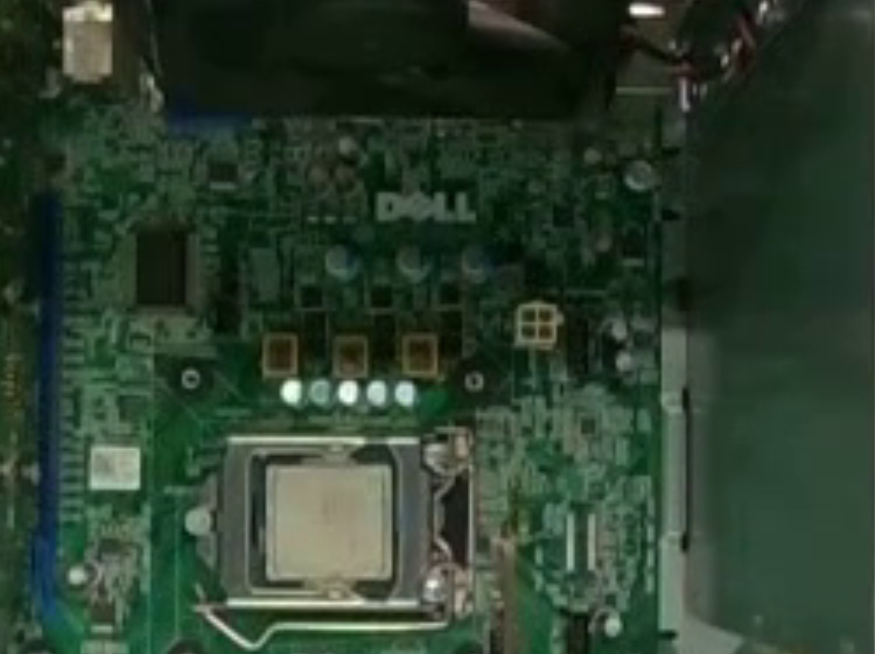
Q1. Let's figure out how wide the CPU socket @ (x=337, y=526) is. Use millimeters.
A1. Roughly 45 millimeters.

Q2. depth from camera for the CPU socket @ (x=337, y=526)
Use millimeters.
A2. Close to 361 millimeters.

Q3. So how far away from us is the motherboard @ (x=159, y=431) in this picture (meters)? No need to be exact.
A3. About 0.37 meters.

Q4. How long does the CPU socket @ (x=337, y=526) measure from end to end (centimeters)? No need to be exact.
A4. Probably 7 centimeters.

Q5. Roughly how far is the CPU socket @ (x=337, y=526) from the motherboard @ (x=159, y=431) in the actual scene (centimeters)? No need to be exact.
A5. About 5 centimeters.

